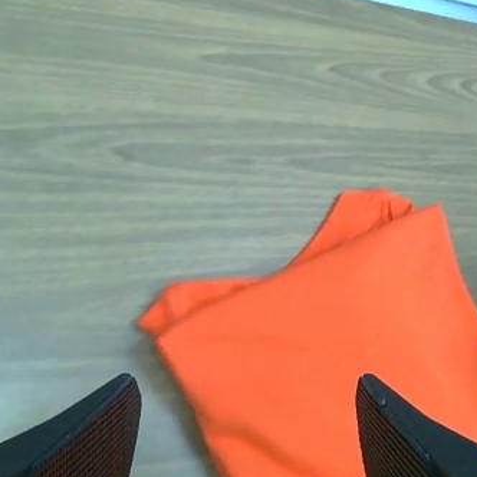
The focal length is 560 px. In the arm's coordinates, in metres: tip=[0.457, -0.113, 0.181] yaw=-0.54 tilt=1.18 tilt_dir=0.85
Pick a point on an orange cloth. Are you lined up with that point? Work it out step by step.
Orange cloth: pixel (269, 354)
Going straight down, the gripper lands at: (129, 422)
Gap right in the image: about 0.066 m
Gap up in the image: about 0.036 m
Image right, in the arm's axes = (cos(yaw), sin(yaw)) = (cos(-0.54), sin(-0.54)) = (0.858, -0.514)
Image up, in the arm's axes = (-sin(yaw), cos(yaw)) = (0.514, 0.858)
Move = gap right * image right + gap up * image up = 0.066 * (0.858, -0.514) + 0.036 * (0.514, 0.858) = (0.075, -0.003) m
Goal = tip + move = (0.457, -0.113) + (0.075, -0.003) = (0.532, -0.116) m
Distance to move = sqrt(0.075^2 + (-0.003)^2) = 0.075 m
Lined up (within 0.02 m)? 0.075 >= 0.02, so no
